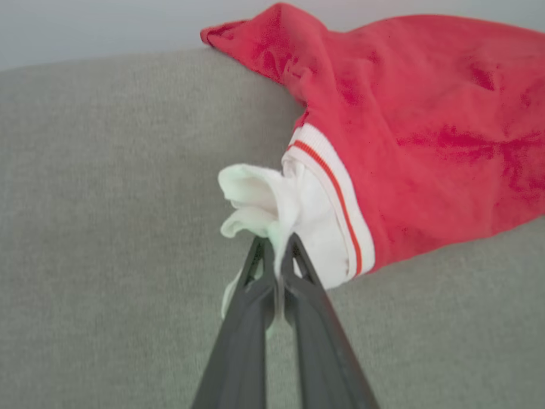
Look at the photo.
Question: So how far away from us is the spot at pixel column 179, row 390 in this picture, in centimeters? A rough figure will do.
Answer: 19 centimeters

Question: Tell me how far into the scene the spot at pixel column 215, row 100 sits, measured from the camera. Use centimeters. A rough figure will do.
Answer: 26 centimeters

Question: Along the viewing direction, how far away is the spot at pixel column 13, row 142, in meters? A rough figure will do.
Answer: 0.25 meters

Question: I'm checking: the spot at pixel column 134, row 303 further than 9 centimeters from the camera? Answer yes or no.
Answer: Yes

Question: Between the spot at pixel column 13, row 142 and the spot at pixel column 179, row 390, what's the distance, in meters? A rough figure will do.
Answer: 0.25 meters

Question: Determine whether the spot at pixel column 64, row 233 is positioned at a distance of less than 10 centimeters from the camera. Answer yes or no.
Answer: No

